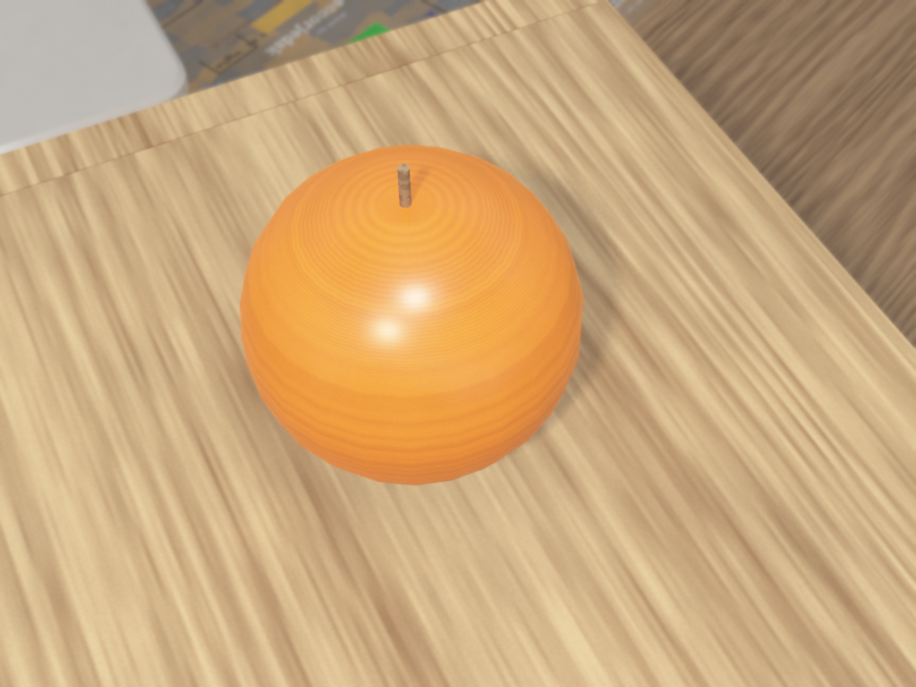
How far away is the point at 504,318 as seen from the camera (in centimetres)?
29.2

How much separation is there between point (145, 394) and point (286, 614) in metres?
0.073

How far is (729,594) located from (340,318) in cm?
10.7

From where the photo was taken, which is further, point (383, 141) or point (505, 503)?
point (383, 141)

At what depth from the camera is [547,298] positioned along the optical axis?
0.299 meters

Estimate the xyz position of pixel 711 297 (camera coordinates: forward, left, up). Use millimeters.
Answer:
(372, -66, 12)

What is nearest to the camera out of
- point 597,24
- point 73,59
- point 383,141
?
point 383,141

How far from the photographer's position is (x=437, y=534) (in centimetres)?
32.9

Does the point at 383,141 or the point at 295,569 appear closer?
the point at 295,569

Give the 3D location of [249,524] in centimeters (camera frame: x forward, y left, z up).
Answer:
(33.1, 4.8, -4.2)

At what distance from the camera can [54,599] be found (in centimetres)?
32.0

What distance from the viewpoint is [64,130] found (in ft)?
4.290

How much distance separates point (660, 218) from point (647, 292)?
0.089 feet

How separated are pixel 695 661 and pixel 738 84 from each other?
0.514 m

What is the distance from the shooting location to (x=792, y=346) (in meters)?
0.362

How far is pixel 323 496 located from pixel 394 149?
0.272 feet

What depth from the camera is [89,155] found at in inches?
16.09

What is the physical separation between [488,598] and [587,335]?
80mm

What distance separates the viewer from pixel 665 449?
0.343m

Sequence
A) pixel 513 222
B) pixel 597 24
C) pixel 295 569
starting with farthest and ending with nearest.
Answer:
pixel 597 24 → pixel 295 569 → pixel 513 222

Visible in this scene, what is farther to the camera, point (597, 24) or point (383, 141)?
point (597, 24)

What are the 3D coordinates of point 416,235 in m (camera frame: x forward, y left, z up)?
(0.292, 0.008, 0.022)

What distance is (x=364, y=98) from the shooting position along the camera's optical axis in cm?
42.3
